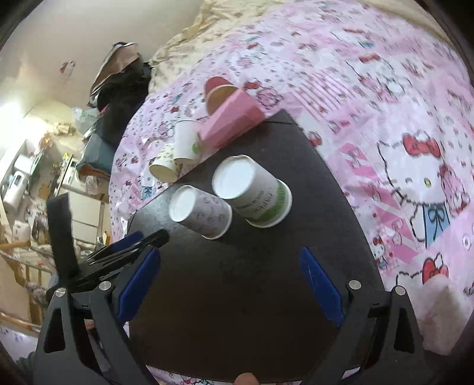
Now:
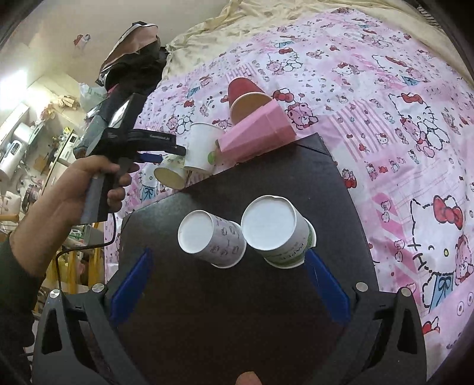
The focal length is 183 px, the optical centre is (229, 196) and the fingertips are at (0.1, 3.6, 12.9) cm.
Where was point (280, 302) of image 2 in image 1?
[268, 260]
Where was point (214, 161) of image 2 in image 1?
[198, 151]
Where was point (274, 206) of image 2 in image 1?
[237, 165]
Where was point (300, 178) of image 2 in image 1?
[271, 148]
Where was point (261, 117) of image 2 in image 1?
[229, 104]
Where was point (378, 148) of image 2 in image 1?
[337, 106]
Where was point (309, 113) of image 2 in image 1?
[275, 93]
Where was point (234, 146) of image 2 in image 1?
[212, 133]
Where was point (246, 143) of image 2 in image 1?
[221, 129]
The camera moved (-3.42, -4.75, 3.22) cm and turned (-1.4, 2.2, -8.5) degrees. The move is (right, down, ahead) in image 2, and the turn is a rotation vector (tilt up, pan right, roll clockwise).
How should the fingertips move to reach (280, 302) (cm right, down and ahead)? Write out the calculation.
Same point in image 1: (268, 260)
Lens distortion: too large to triangulate
Depth ≈ 19.0 cm
Right of the camera ≈ 6.3 cm
Down from the camera ≈ 12.9 cm
Offset = (right, down, depth) - fingertips = (6.3, 12.9, 19.0) - (0.1, 3.6, 12.9) = (6.2, 9.3, 6.1) cm
Between the fingers? no
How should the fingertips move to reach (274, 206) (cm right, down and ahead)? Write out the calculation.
Same point in image 1: (237, 165)
Lens distortion: small
Corrected for the turn = (237, 165) rotated by (1.4, -2.2, 8.5) degrees = (235, 161)
Disparity in y = 161 - 206 = -45 px
Pixels from centre = 161 - 196 = -35 px
Depth = (focal length × move down - pixels from centre × move ahead) / disparity = (183 × (-4.75) - (-35) × 3.22) / (-45) = (-869.25 - (-112.7)) / (-45) = -756.55 / (-45) = 16.8 cm
Right of the camera = (x - centre x) × depth / focal length = (274 - 229) × 16.8 / 183 = 4.1 cm
Down from the camera = (y - centre y) × depth / focal length = (206 - 196) × 16.8 / 183 = 0.9 cm
Offset = (right, down, depth) - fingertips = (4.1, 0.9, 16.8) - (0.1, 3.6, 12.9) = (4.0, -2.7, 3.9) cm
Between the fingers? no
